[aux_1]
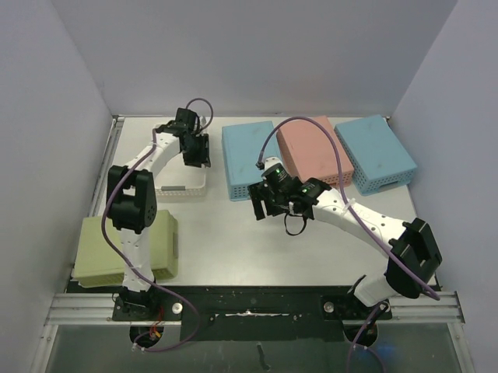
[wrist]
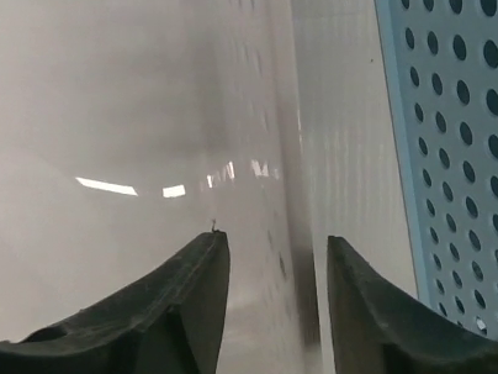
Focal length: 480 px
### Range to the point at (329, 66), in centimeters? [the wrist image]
About 18.8 cm.

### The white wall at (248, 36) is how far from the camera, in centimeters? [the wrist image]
About 17.6 cm.

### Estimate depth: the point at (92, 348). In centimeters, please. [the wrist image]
About 6.1 cm.

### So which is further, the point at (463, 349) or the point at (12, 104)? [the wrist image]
The point at (12, 104).

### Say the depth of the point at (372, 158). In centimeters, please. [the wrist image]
About 20.7 cm.

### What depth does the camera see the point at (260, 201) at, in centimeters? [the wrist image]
About 20.0 cm.

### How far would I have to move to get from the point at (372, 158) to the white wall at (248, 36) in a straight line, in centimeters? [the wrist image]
About 7.6 cm.

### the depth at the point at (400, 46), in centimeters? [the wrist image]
About 17.8 cm.

